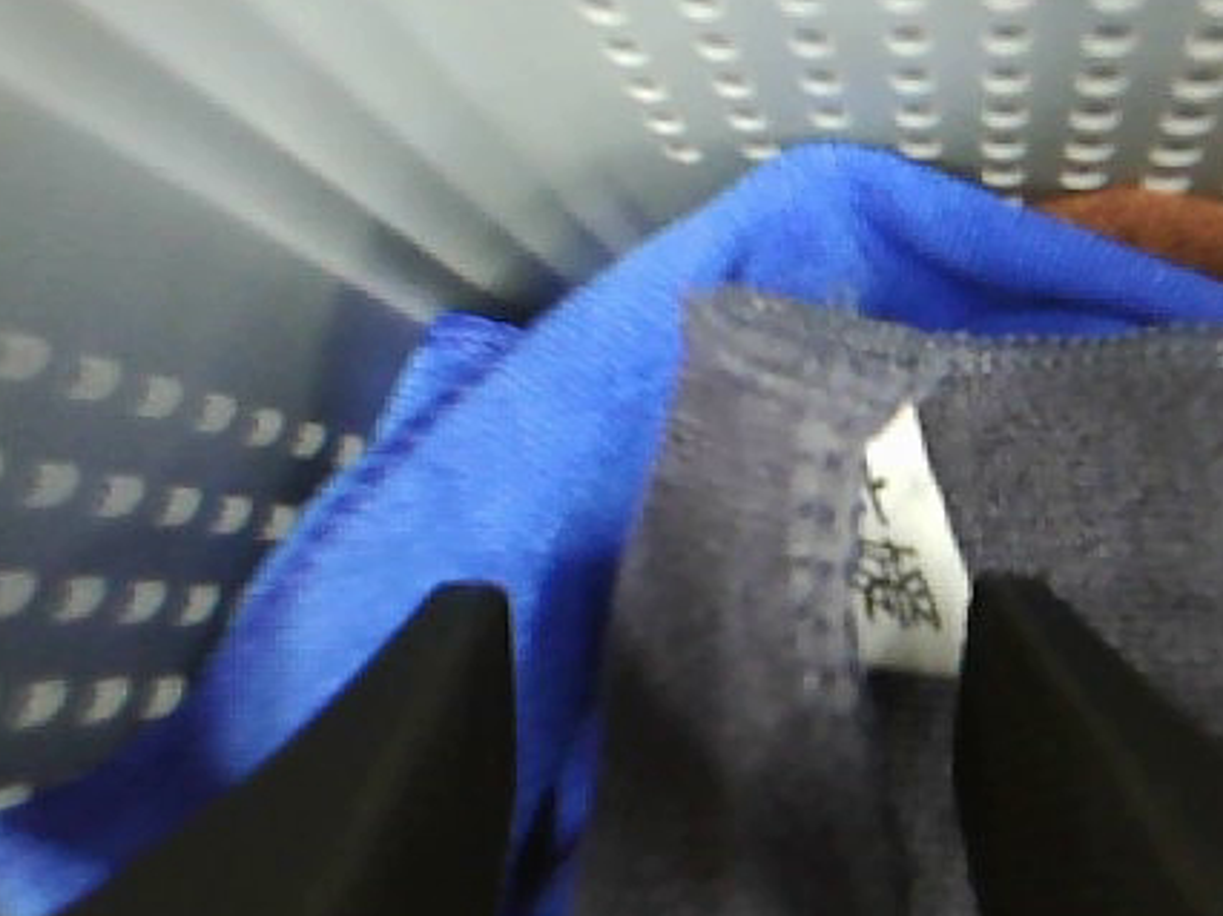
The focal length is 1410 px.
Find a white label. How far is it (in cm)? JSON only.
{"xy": [911, 587], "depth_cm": 14.2}
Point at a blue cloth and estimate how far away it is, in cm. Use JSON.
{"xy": [500, 472], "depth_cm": 16.3}
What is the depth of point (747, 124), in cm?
16.9
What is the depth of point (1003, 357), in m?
0.155
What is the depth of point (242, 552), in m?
0.165
